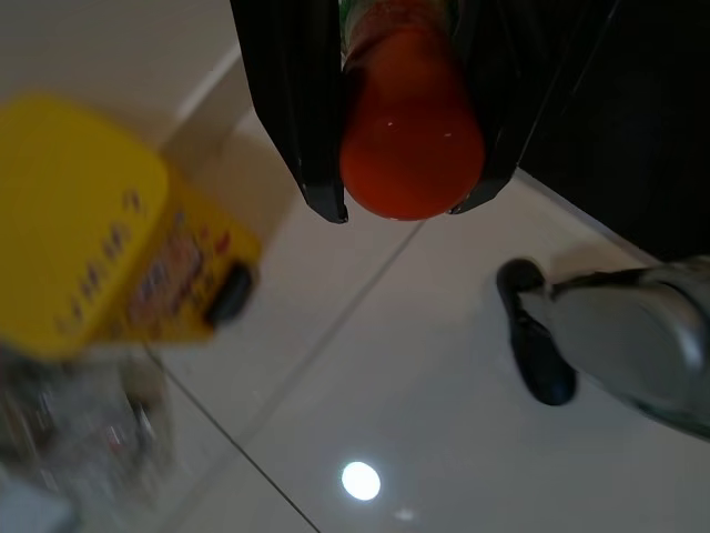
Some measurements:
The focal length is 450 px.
Estimate the camera's range to pixel (423, 134). Answer in centimetres. Leave out the unit.
Answer:
6.9
Which sits in front relative to the camera, pixel (324, 338) or pixel (494, 62)?
Answer:
pixel (494, 62)
Check whether the distance from the camera to the red sauce bottle at (407, 133) is below 5 centimetres.
Answer:
No
